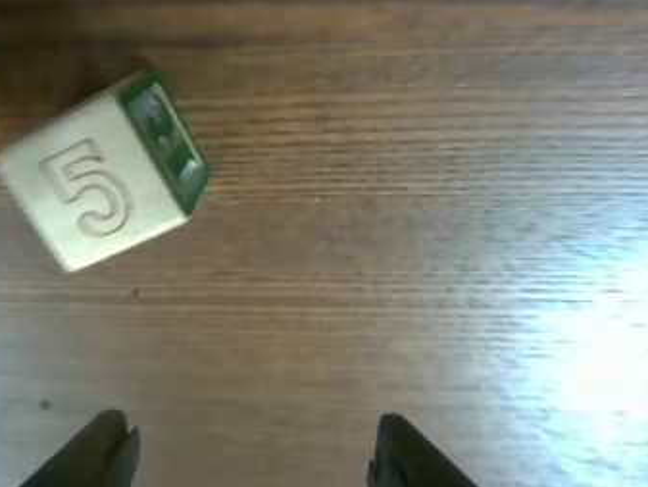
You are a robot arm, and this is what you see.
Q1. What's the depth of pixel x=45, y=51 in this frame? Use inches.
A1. It's 5.8 inches away.

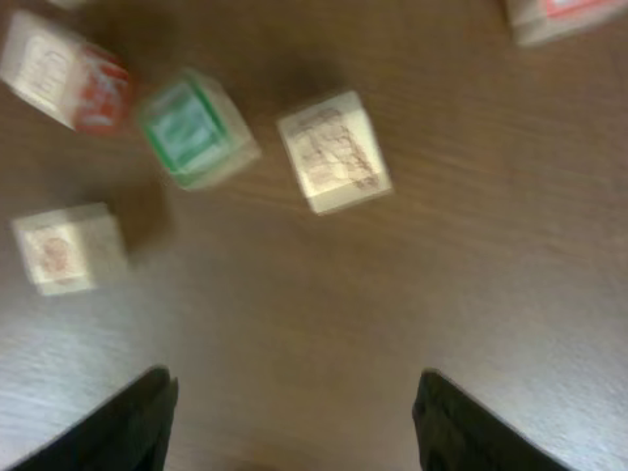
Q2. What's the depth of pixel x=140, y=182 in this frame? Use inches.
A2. It's 8.0 inches away.

